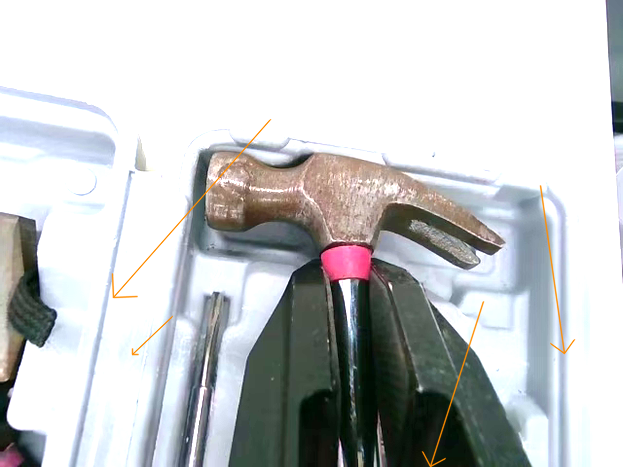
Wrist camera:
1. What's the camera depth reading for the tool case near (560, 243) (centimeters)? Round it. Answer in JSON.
{"estimate_cm": 11}
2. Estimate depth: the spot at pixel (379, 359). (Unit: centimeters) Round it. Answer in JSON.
{"estimate_cm": 8}
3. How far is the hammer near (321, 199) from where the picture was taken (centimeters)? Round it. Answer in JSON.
{"estimate_cm": 9}
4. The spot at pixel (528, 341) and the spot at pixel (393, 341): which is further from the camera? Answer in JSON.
{"estimate": "spot at pixel (528, 341)"}
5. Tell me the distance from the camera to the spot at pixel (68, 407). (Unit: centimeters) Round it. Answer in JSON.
{"estimate_cm": 9}
